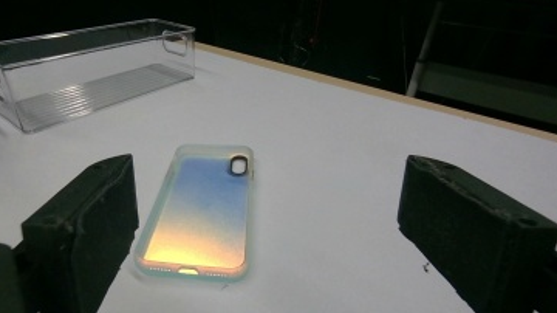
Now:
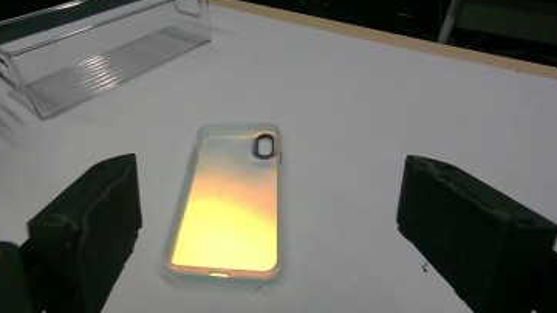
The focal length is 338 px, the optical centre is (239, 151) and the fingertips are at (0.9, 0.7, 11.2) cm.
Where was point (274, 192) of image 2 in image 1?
[245, 203]
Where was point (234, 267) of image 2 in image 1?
[203, 264]
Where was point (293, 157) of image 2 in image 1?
[264, 175]
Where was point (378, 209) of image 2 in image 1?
[343, 221]
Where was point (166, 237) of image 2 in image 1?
[138, 238]
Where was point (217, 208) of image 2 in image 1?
[190, 215]
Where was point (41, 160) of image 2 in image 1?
[20, 168]
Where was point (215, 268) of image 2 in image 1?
[185, 264]
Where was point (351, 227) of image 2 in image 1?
[317, 234]
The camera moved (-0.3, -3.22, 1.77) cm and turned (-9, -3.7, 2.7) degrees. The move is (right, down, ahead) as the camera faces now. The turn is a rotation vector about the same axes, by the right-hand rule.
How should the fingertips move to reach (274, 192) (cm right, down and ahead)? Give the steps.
Same point in image 1: (245, 203)
Lens distortion: small
Corrected for the turn = (245, 203) rotated by (9, 3.7, -2.7) degrees = (268, 149)
Parallax in y = 149 - 192 = -43 px
Pixels from centre = 149 - 151 = -2 px
Depth = (focal length * move down - pixels from centre * move ahead) / parallax = (338 * (-3.22) - (-2) * 1.77) / (-43) = (-1088.36 - (-3.54)) / (-43) = -1084.82 / (-43) = 25.2 cm
Right of the camera = (x - centre x) * depth / focal length = (274 - 239) * 25.2 / 338 = 2.6 cm
Down from the camera = (y - centre y) * depth / focal length = (192 - 151) * 25.2 / 338 = 3.1 cm
From the fingertips = (right, down, depth) - fingertips = (2.6, 3.1, 25.2) - (0.9, 0.7, 11.2) = (1.7, 2.4, 14.0) cm
Between the fingers? no
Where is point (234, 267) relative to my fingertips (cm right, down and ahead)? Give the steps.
Same point in image 1: (203, 264)
Lens distortion: small
Corrected for the turn = (203, 264) rotated by (9, 3.7, -2.7) degrees = (230, 208)
Parallax in y = 208 - 267 = -59 px
Pixels from centre = 208 - 151 = 57 px
Depth = (focal length * move down - pixels from centre * move ahead) / parallax = (338 * (-3.22) - 57 * 1.77) / (-59) = (-1088.36 - 100.89) / (-59) = -1189.25 / (-59) = 20.2 cm
Right of the camera = (x - centre x) * depth / focal length = (234 - 239) * 20.2 / 338 = -0.3 cm
Down from the camera = (y - centre y) * depth / focal length = (267 - 151) * 20.2 / 338 = 6.9 cm
From the fingertips = (right, down, depth) - fingertips = (-0.3, 6.9, 20.2) - (0.9, 0.7, 11.2) = (-1.2, 6.2, 9.0) cm
Between the fingers? no
